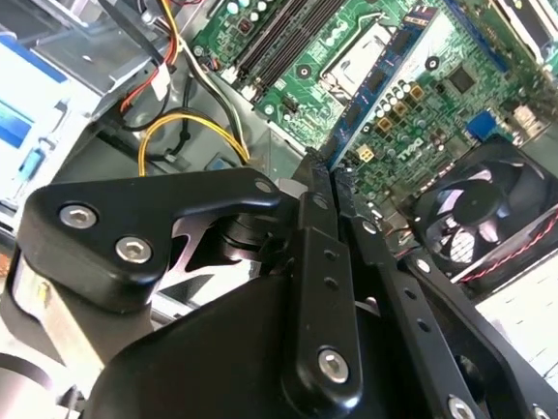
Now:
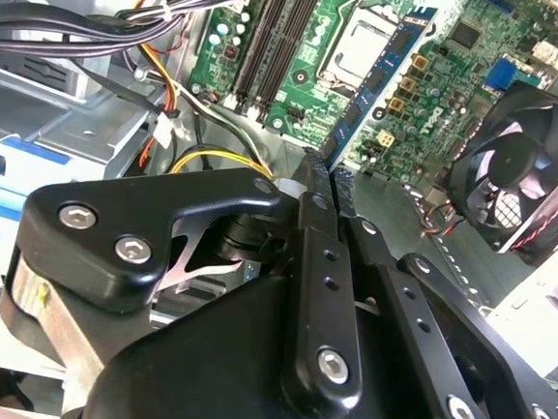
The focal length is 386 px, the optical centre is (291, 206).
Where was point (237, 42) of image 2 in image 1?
[254, 18]
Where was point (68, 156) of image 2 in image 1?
[64, 75]
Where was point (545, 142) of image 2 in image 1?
[510, 195]
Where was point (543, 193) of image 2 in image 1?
[497, 238]
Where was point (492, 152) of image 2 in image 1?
[460, 191]
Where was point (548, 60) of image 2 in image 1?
[524, 124]
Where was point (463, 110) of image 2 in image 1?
[441, 148]
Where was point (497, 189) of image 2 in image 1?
[457, 225]
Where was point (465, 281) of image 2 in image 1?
hidden
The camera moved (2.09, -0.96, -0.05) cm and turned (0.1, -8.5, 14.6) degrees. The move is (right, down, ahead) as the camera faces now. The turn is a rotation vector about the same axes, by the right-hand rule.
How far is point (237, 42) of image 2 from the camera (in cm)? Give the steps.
Match in image 1: (254, 18)
Lens distortion: small
Corrected for the turn = (254, 18) rotated by (-0.1, 8.5, -14.6) degrees = (265, 29)
Disparity in x = 265 - 237 = 28 px
Pixels from centre = 265 - 291 = -26 px
Depth = (focal length × move right - pixels from centre × move ahead) / disparity = (386 × 2.09 - (-26) × (-0.05)) / 28 = (806.74 - 1.3) / 28 = 805.44 / 28 = 28.8 cm
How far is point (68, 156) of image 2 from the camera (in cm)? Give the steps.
Match in image 1: (64, 75)
Lens distortion: small
Corrected for the turn = (64, 75) rotated by (-0.1, 8.5, -14.6) degrees = (112, 135)
Disparity in x = 112 - 68 = 44 px
Pixels from centre = 112 - 291 = -179 px
Depth = (focal length × move right - pixels from centre × move ahead) / disparity = (386 × 2.09 - (-179) × (-0.05)) / 44 = (806.74 - 8.95) / 44 = 797.79 / 44 = 18.1 cm
